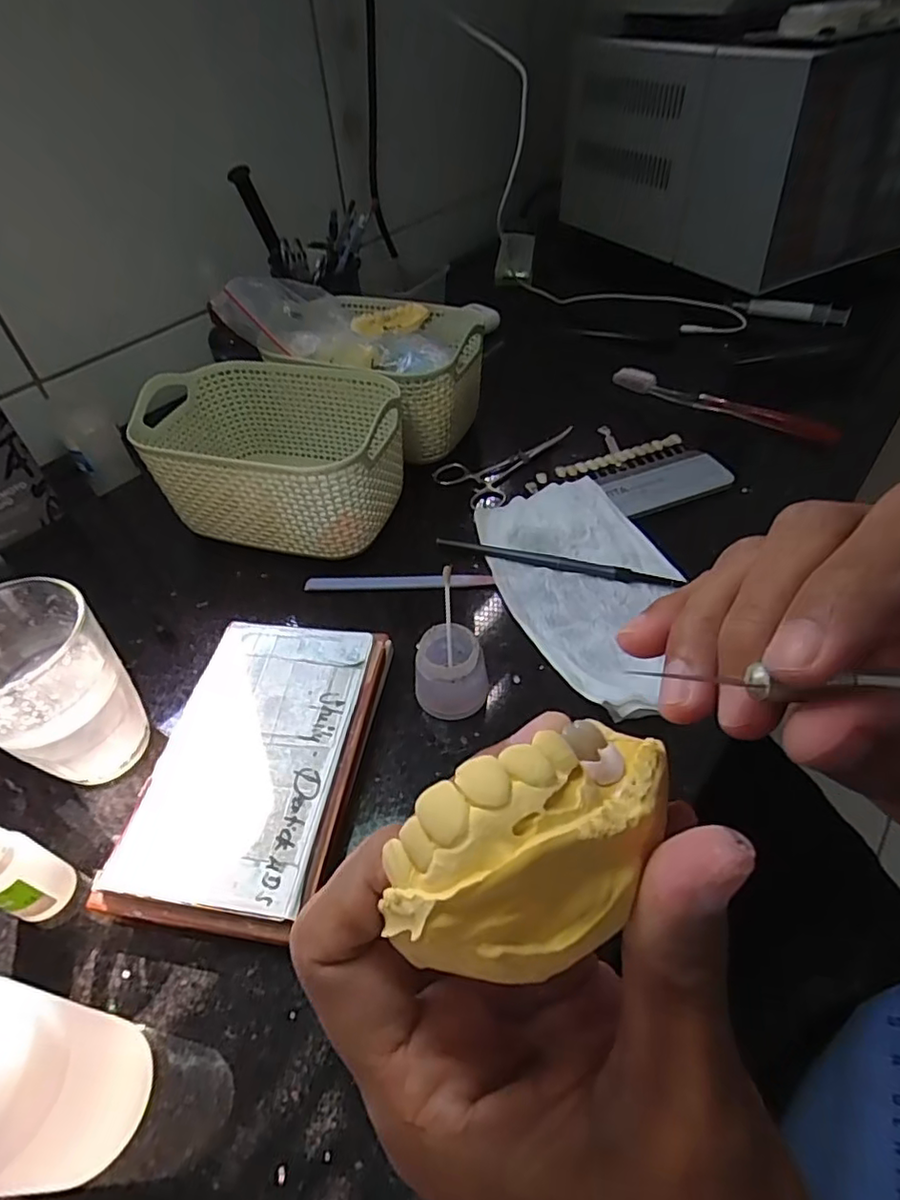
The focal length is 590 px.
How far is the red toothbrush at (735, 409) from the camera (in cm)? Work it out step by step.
Edges: (613, 375), (837, 440)
True size parallel to the image plane ~ 19.9 cm
Size in pixels = sqrt((837 - 613)**2 + (440 - 375)**2) = 233 px
Distance = focal length * true size / size in pixels = 590 * 19.9 / 233 = 50.4 cm
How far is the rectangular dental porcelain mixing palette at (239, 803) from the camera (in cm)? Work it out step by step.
Edges: (292, 626), (190, 929)
True size parallel to the image plane ~ 15.8 cm
Size in pixels = sqrt((292 - 190)**2 + (929 - 626)**2) = 320 px
Distance = focal length * true size / size in pixels = 590 * 15.8 / 320 = 29.1 cm
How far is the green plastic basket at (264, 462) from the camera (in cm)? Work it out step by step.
Edges: (128, 438), (403, 438)
True size parallel to the image plane ~ 19.5 cm
Size in pixels = 403 - 128 = 275 px
Distance = focal length * true size / size in pixels = 590 * 19.5 / 275 = 41.8 cm
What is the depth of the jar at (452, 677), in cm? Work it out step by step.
Edges: (452, 624), (451, 721)
True size parallel to the image plane ~ 5.1 cm
Size in pixels = sqrt((452 - 451)**2 + (721 - 624)**2) = 97 px
Distance = focal length * true size / size in pixels = 590 * 5.1 / 97 = 31.0 cm
